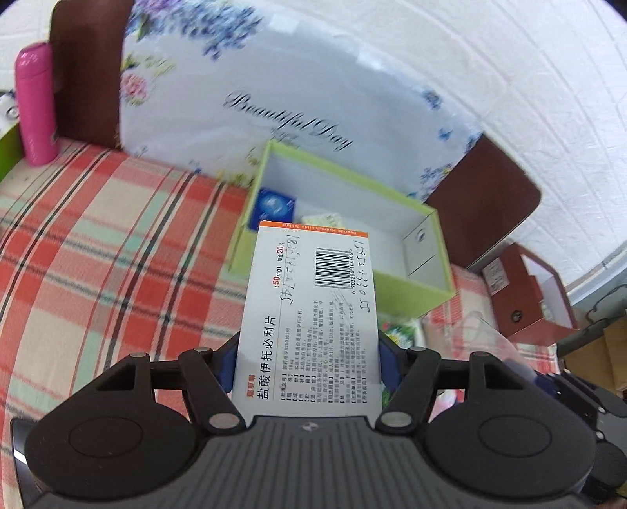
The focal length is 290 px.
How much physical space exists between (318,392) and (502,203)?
47.2cm

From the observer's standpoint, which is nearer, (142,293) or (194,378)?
(194,378)

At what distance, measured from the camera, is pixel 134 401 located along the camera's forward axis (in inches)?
2.39

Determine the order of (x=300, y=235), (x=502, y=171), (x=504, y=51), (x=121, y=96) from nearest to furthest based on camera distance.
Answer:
(x=300, y=235) < (x=504, y=51) < (x=121, y=96) < (x=502, y=171)

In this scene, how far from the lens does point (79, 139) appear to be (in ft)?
1.094

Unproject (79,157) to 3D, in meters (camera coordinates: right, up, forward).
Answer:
(-0.352, 0.164, 0.319)

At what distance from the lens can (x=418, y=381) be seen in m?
0.079

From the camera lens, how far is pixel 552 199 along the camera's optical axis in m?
0.409

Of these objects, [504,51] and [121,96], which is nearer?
[504,51]

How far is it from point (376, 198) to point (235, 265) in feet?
0.757

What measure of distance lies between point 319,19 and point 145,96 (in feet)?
0.782

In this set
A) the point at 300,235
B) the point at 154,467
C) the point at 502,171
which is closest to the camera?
the point at 154,467

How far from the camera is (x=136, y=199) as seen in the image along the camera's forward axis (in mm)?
329

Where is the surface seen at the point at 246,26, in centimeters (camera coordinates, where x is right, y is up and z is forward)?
(-6.8, 26.0, 23.2)

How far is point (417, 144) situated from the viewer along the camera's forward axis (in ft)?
1.140

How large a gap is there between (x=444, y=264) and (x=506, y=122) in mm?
238

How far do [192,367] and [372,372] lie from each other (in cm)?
7.3

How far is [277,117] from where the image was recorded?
1.085ft

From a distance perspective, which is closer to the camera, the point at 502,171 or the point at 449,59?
the point at 449,59

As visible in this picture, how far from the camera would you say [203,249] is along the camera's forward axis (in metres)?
0.335

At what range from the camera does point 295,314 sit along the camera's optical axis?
0.130 metres

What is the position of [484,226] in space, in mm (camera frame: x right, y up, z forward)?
(318, 70, 460)

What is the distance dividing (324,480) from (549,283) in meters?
0.864
